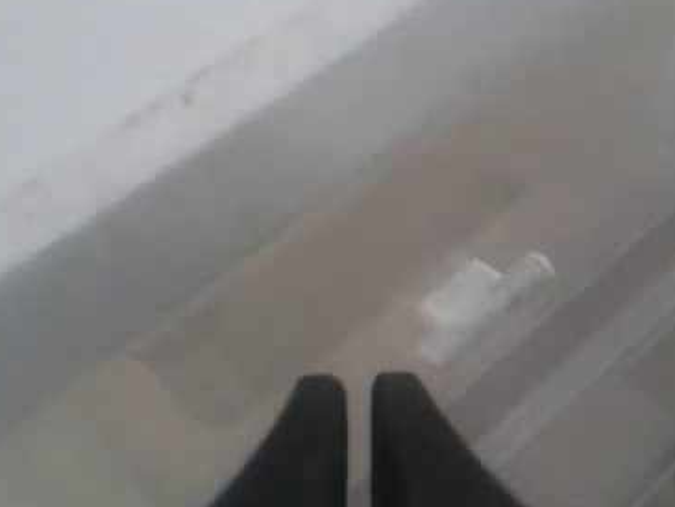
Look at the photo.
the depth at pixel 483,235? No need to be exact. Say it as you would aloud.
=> seventeen centimetres
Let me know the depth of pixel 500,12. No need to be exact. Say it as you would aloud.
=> thirteen centimetres
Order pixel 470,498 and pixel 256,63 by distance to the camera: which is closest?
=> pixel 470,498
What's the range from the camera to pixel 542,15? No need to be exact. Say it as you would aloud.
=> fourteen centimetres
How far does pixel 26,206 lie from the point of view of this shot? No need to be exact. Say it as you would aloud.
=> twelve centimetres
